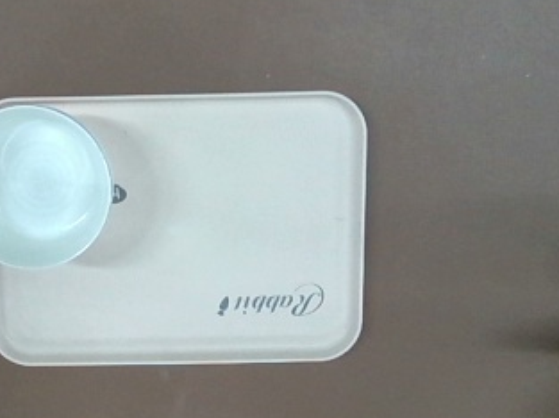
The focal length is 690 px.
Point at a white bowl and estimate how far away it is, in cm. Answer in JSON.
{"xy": [31, 175], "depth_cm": 53.5}
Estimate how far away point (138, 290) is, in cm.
57.0
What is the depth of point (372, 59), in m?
0.53
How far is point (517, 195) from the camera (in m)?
0.55
